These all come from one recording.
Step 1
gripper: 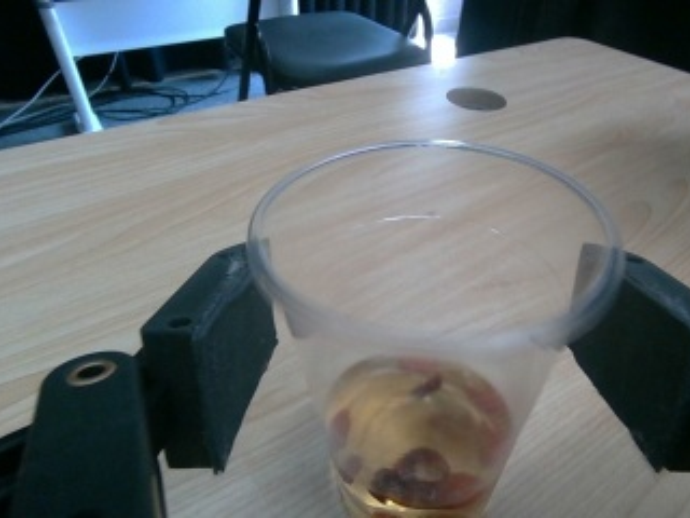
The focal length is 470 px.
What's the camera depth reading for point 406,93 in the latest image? 38.2 cm
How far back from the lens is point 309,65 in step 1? 91.1 cm
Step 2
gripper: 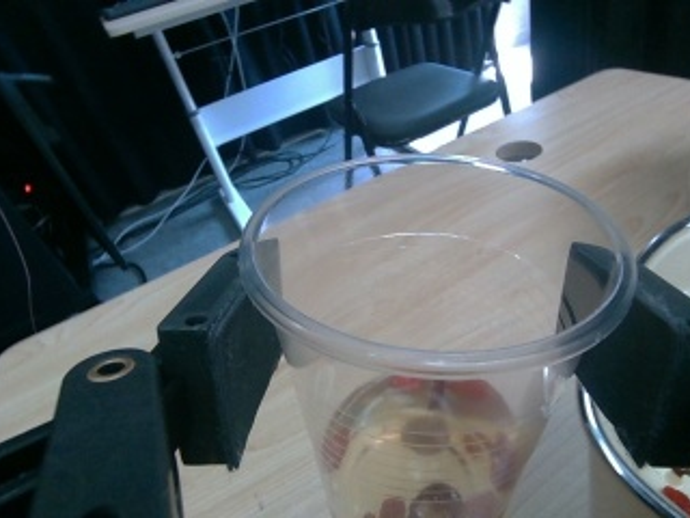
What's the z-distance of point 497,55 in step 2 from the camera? 116.9 cm
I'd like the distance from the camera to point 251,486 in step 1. 14.5 cm
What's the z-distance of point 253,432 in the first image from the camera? 15.8 cm
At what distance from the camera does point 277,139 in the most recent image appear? 220.4 cm
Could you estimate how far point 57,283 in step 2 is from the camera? 139.5 cm
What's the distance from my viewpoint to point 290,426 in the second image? 30.1 cm
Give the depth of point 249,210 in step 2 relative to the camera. 183.7 cm
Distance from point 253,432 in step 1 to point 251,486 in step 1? 1.8 cm
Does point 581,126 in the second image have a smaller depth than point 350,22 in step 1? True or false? True
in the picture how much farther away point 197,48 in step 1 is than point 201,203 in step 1 169.0 cm
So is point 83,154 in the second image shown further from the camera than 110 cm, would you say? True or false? True
